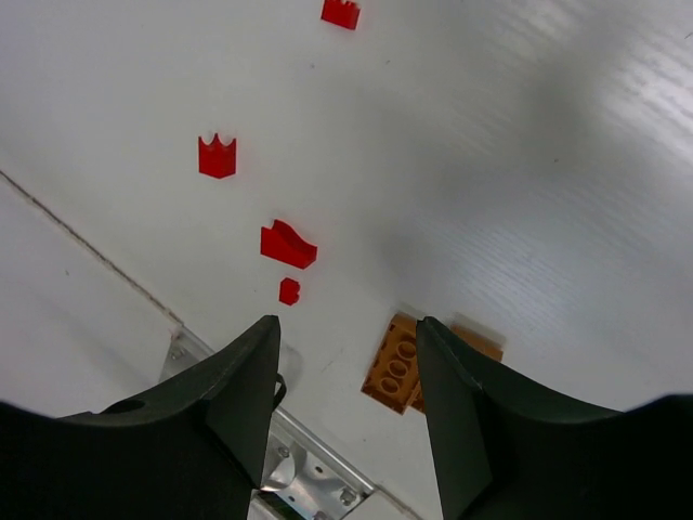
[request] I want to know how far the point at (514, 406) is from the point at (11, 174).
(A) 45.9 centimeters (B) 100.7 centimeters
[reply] A
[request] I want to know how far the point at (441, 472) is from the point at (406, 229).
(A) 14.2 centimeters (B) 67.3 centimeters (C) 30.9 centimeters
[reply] A
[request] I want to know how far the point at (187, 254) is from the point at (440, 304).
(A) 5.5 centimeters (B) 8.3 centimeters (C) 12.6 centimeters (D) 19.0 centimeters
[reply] D
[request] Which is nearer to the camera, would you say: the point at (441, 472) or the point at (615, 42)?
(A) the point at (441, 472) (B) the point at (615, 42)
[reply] A
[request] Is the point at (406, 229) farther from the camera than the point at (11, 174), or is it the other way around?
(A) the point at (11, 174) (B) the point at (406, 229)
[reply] A
